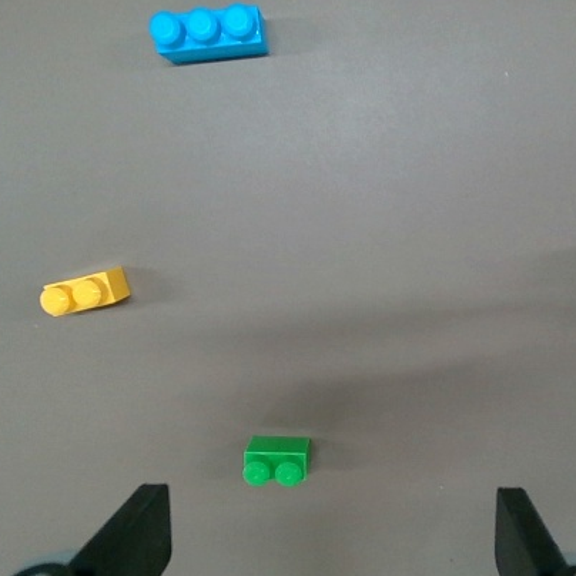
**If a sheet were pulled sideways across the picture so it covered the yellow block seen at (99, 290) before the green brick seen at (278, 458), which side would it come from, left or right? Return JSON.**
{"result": "left"}

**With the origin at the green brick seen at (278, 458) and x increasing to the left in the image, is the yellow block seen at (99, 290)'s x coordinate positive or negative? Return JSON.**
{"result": "positive"}

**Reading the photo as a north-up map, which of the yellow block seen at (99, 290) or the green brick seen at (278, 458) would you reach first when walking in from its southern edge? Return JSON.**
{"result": "the green brick"}

